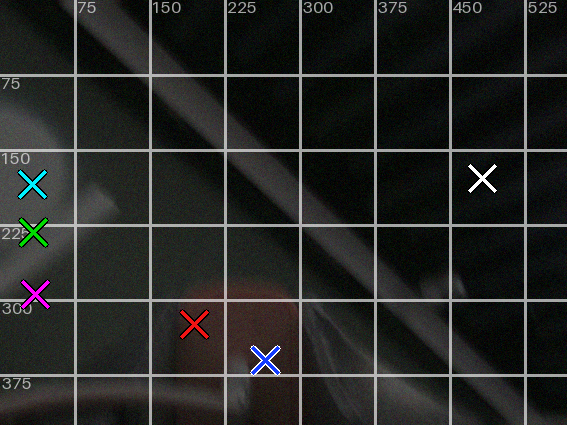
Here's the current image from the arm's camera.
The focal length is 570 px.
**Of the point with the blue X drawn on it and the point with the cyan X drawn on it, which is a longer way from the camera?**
the point with the cyan X drawn on it

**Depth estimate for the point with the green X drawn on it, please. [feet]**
4.6 ft

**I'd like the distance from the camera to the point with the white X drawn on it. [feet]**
6.7 ft

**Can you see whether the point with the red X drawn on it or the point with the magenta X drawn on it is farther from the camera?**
the point with the magenta X drawn on it

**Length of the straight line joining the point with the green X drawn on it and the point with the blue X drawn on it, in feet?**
4.7 ft

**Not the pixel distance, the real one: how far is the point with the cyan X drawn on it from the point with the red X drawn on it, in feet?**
4.7 ft

